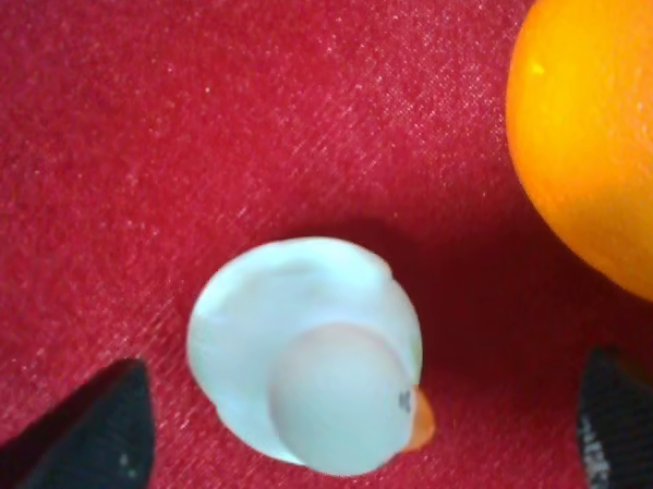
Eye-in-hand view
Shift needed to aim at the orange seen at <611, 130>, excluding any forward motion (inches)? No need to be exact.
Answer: right: 1 inch, up: 2 inches
